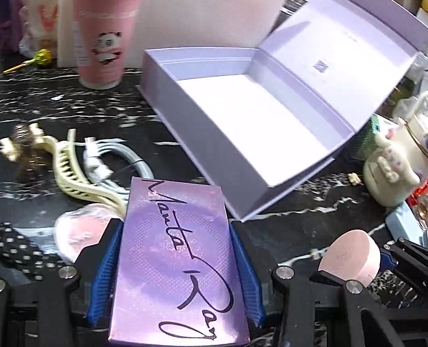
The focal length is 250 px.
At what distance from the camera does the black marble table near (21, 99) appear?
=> Approximately 22.7cm
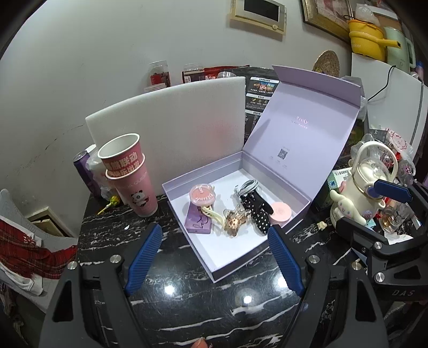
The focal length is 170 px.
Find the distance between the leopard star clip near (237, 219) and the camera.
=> Approximately 29.3cm
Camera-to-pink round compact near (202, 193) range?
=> Approximately 32.5cm
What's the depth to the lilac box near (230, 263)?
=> Approximately 21.4cm
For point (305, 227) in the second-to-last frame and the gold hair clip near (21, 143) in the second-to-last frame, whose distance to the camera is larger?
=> Point (305, 227) in the second-to-last frame
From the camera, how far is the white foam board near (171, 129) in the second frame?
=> Approximately 31.7cm
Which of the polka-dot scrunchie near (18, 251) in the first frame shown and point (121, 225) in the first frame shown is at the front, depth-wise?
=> Point (121, 225) in the first frame shown
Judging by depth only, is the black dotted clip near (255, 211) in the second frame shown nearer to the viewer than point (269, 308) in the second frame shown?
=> No
